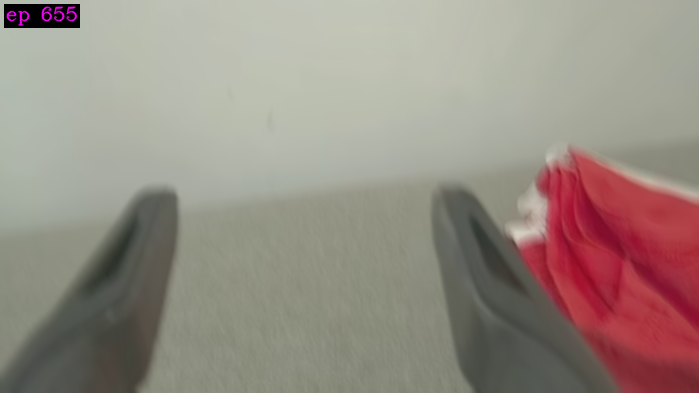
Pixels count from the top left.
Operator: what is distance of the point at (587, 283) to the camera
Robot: Approximately 28.3 cm.
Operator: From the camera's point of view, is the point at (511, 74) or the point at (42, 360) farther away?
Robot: The point at (511, 74).
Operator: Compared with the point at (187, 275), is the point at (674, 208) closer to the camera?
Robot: Yes.
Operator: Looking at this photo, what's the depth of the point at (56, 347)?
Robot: Approximately 7.7 cm.
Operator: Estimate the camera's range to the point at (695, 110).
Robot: Approximately 58.7 cm.
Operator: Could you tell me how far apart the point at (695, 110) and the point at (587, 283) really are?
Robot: Approximately 38.8 cm.
